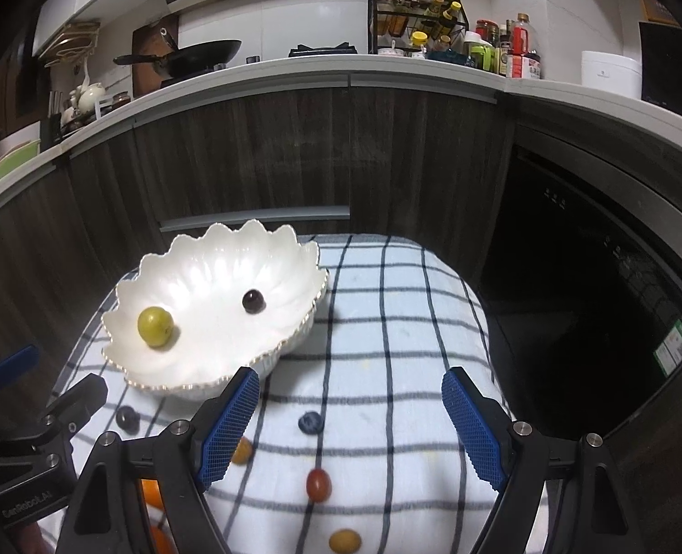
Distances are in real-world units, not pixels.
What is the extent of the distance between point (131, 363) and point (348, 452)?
24.5 centimetres

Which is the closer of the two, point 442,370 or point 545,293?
point 442,370

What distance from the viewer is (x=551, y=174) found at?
413 mm

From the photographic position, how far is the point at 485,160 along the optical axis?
1.995 ft

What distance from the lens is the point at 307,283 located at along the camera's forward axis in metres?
0.334

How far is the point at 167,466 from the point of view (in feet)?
0.170

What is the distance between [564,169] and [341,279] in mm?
461

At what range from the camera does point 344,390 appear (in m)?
0.256

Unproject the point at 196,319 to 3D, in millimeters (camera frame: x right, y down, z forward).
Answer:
(-188, 53, 329)

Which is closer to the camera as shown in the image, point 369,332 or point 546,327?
point 369,332

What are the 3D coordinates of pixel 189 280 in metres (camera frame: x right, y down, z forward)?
(-0.227, 0.002, 0.378)

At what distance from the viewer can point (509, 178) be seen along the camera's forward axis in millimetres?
574

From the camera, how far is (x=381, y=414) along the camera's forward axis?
0.231 m

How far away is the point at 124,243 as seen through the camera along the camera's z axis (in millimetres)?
765

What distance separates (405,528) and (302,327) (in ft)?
0.624

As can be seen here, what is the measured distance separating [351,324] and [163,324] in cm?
22.6

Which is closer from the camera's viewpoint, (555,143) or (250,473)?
(250,473)
